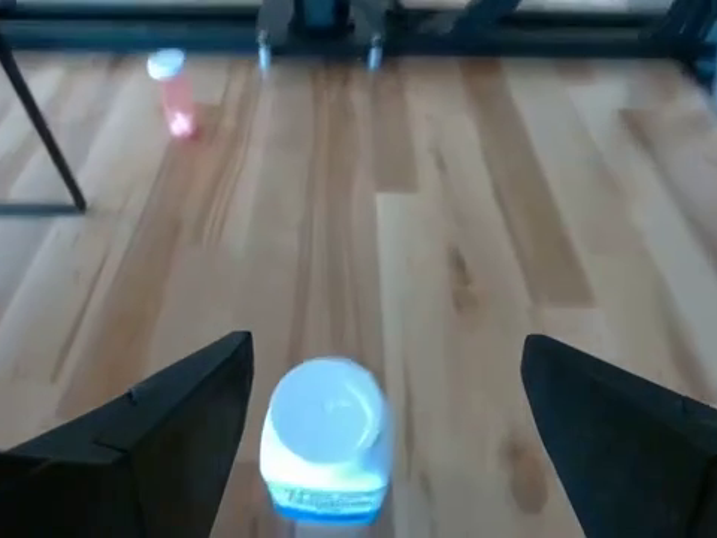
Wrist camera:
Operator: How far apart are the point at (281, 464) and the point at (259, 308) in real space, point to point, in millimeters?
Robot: 136
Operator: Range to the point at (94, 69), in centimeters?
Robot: 45.9
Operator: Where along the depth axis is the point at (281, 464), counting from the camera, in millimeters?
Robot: 163
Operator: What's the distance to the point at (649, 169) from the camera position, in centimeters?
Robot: 38.4
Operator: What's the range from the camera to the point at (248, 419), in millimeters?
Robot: 245
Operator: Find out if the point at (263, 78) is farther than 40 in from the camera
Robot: no
